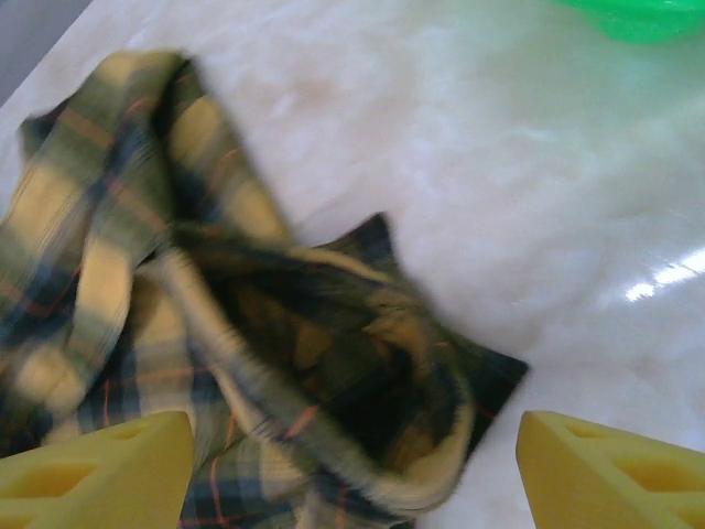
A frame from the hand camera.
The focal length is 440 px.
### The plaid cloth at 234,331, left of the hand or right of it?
left

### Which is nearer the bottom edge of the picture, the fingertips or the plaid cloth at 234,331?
the fingertips

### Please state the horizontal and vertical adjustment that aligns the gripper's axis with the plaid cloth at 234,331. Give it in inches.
left by 1.9in and down by 1.1in

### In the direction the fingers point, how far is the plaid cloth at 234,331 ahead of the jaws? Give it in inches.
around 3.1in

